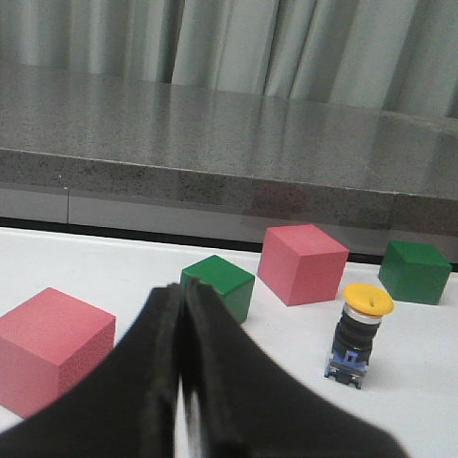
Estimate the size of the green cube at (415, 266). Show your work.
Actual size ~ 6.4 cm
Edge pixels: (411, 301), (418, 244)
Size in pixels = sqrt((418 - 411)**2 + (301 - 244)**2) = 57 px
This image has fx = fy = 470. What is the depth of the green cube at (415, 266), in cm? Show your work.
Distance from the camera = focal length * actual size / size in pixels = 470 * 6.4 / 57 = 52.8 cm
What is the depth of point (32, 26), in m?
1.072
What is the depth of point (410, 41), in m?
1.130
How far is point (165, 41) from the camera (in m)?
1.102
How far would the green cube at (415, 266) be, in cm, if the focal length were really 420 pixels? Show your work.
Distance from the camera = focal length * actual size / size in pixels = 420 * 6.4 / 57 = 47.2 cm
